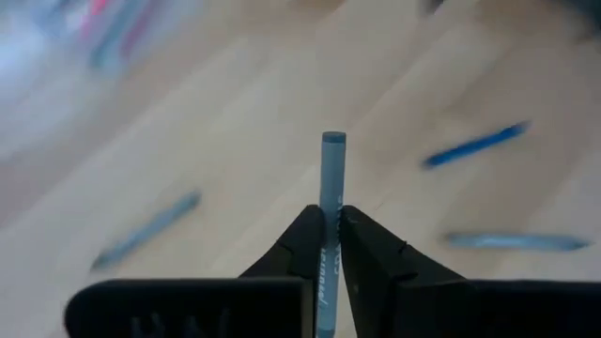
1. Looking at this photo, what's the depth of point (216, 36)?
29 cm
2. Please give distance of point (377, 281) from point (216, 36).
29 cm
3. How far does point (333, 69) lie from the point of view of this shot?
27 cm
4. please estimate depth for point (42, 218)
24 cm
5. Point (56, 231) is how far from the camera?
24 cm
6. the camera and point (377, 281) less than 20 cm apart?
yes
